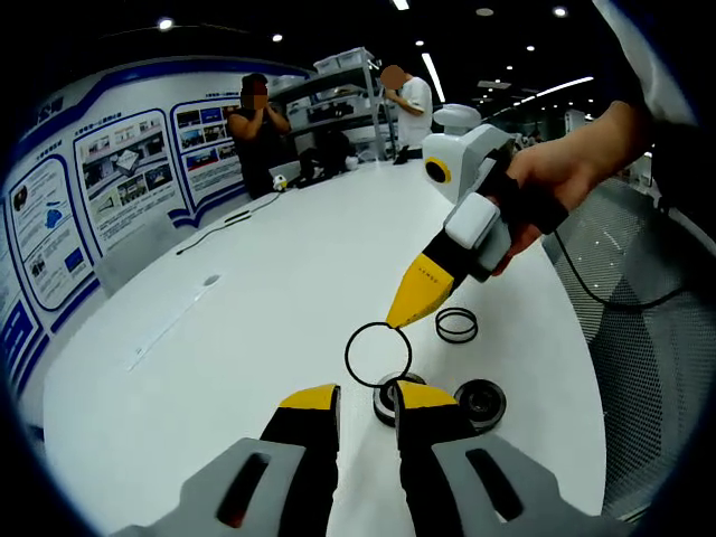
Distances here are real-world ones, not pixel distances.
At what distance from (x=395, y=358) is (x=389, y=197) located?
0.543 meters

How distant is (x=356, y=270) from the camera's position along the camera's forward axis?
1.147 feet

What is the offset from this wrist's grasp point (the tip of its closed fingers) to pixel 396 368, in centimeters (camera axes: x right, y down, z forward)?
(2.6, 2.5, 8.2)

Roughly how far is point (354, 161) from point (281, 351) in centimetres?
134.2

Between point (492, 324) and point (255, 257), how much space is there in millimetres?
446

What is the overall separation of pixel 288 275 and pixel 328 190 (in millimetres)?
636

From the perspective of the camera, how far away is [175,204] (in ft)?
4.997

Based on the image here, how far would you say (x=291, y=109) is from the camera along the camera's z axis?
209.9 cm

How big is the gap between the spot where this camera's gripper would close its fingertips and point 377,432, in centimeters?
6.8

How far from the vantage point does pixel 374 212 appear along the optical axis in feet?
1.853

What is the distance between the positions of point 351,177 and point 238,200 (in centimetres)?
166.2

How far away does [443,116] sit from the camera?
0.162 meters

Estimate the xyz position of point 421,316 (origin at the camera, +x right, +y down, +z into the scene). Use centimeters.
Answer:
(3.6, 2.6, 14.3)

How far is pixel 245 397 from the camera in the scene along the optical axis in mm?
186

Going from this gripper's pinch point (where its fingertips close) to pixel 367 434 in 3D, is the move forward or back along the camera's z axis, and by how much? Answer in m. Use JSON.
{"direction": "forward", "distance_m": 0.033}

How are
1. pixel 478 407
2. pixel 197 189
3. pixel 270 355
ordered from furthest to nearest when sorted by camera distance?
1. pixel 197 189
2. pixel 270 355
3. pixel 478 407

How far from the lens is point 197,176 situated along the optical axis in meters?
1.664

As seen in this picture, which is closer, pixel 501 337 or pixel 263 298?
pixel 501 337

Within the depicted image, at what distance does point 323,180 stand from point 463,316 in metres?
1.129

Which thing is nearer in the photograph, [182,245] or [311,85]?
[182,245]

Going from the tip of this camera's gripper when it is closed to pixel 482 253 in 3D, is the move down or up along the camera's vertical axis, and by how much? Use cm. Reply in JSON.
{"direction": "up", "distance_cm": 7.2}

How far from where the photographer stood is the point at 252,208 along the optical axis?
95.1cm

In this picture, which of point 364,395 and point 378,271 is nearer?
point 364,395

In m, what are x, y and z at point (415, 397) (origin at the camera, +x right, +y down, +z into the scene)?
(0.022, 0.052, 0.090)

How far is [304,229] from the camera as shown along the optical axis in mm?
548

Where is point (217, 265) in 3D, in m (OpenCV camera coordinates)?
(-0.334, -0.021, 0.471)

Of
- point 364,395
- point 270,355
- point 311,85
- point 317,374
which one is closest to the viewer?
point 364,395
